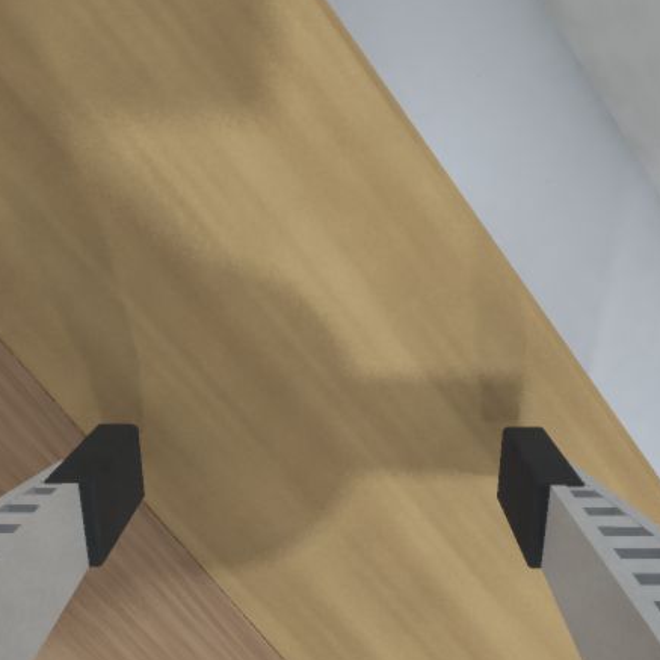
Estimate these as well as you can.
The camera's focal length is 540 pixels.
Question: Gripper needs to go left or right to reach the point at (x=6, y=38)? Tell me briefly.
Answer: Looks like left.

Question: gripper has to go right for the point at (x=92, y=43)?
Answer: no

Question: How much reach is still needed along the approach axis to get level with the point at (x=92, y=43)? Answer in a sentence.
Answer: It's 9mm.

Question: How far ahead of the fingertips, in the direction they point, is the point at (x=6, y=38)? Tell me briefly.
Answer: Estimated 9mm.

Question: To aim at the point at (x=92, y=43), must I shift up or down in what my camera sees? Answer in a sentence.
Answer: Go up to aim at the point at (x=92, y=43).

